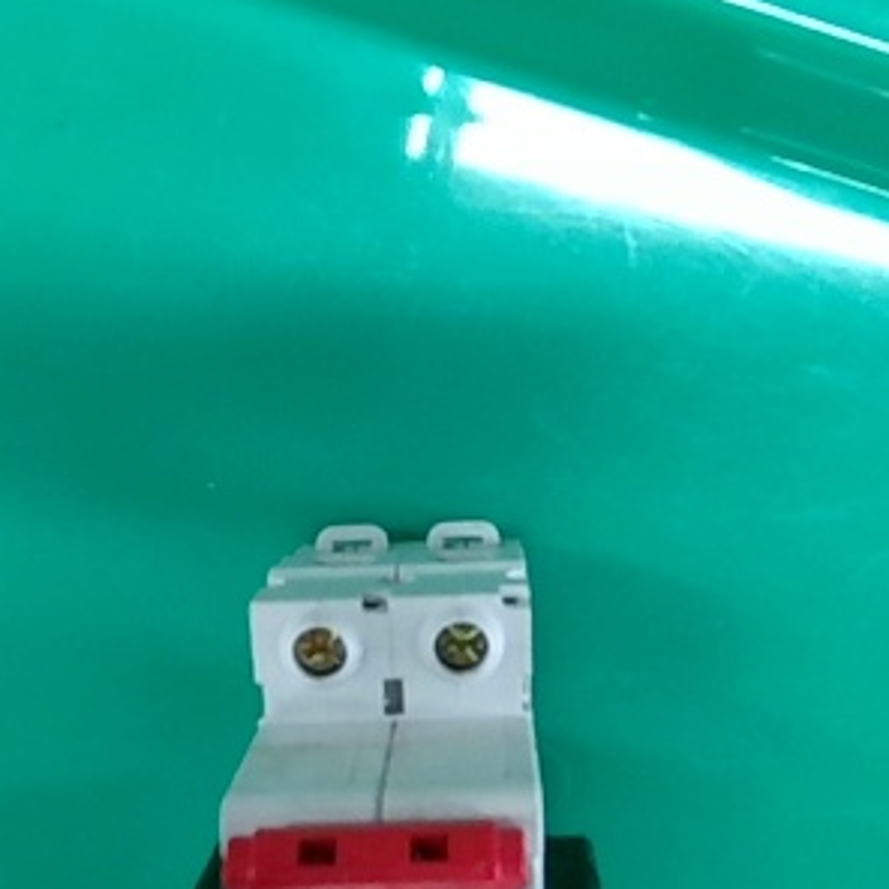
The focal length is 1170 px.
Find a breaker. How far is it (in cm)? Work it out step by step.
Pixel: (382, 824)
Edge pixels: (220, 842), (541, 832)
Apparent size = √((541 - 220)² + (842 - 832)²) = 321 px
Physical size ≈ 3.5 cm
Depth = focal length × physical size / apparent size = 1170 × 3.5 / 321 = 12.8 cm
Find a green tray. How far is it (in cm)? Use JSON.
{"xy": [82, 178], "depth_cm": 17.7}
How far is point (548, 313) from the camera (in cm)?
18.1
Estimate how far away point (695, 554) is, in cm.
18.7
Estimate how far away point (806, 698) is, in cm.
19.1
